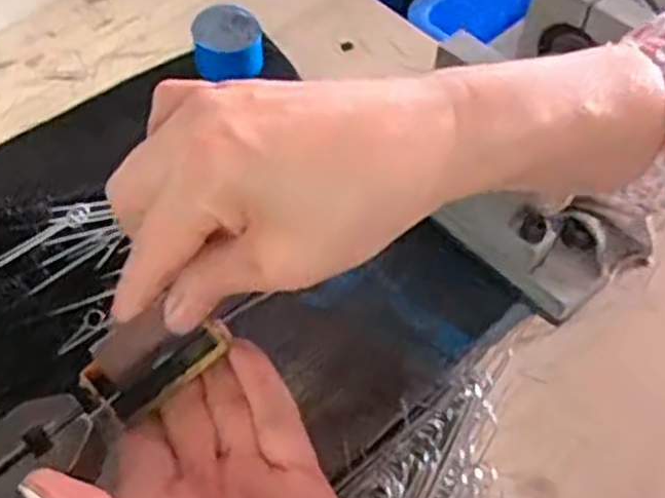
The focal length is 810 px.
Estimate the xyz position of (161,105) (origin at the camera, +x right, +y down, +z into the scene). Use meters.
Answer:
(-0.066, -0.055, 0.307)

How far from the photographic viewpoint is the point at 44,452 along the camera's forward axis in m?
0.28

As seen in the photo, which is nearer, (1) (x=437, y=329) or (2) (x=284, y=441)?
(2) (x=284, y=441)

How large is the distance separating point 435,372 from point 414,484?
2.35 inches

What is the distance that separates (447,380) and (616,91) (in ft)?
0.71

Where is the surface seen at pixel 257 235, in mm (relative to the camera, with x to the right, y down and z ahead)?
(-24, -4, 261)

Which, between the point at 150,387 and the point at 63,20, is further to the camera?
the point at 63,20

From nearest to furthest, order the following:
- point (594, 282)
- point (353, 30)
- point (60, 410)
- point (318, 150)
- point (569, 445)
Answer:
point (318, 150) < point (60, 410) < point (594, 282) < point (569, 445) < point (353, 30)

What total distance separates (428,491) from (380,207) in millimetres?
216

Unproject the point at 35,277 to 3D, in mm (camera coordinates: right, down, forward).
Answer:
(-170, 17, 453)

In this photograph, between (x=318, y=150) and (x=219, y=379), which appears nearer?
(x=318, y=150)

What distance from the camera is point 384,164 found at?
10.02 inches

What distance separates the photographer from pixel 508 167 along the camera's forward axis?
0.872 ft

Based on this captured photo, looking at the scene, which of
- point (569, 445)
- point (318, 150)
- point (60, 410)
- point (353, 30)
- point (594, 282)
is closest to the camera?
point (318, 150)

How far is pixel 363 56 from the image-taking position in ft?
2.03

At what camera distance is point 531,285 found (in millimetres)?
423

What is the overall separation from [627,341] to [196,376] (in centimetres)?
29.2

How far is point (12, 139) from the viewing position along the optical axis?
56.4 centimetres

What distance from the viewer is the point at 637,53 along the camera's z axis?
0.956 ft

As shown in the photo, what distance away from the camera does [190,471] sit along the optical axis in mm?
287

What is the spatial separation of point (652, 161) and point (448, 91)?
0.08 meters

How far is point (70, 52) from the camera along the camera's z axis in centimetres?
61.7

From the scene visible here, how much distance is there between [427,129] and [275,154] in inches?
1.86
